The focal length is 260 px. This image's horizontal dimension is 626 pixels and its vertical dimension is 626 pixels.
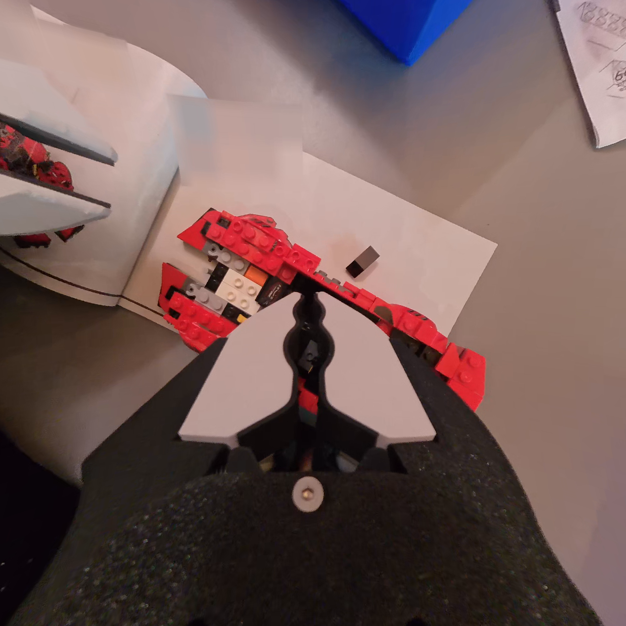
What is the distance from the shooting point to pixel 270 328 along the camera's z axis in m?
0.10

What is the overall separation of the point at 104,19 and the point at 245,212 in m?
0.14

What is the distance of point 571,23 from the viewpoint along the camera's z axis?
0.463 feet

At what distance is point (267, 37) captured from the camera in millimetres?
148

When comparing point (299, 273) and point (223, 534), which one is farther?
point (299, 273)

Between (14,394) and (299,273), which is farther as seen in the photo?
(14,394)

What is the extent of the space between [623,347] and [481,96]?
0.16 m

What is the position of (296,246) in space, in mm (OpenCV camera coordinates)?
(-9, -34, 133)

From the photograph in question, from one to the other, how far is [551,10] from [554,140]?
0.228ft

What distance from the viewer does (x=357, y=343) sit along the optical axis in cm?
9.2

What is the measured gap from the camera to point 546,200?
0.483ft

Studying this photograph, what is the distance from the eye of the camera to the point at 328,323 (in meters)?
0.10

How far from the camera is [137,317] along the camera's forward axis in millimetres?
157

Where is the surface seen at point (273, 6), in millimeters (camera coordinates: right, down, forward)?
(-22, -172, 147)

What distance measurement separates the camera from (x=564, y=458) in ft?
0.50

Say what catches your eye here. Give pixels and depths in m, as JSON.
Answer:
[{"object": "loose black brick", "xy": [362, 261], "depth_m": 0.144}]

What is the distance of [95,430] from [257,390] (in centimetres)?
15.4

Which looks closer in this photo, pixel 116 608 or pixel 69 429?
pixel 116 608
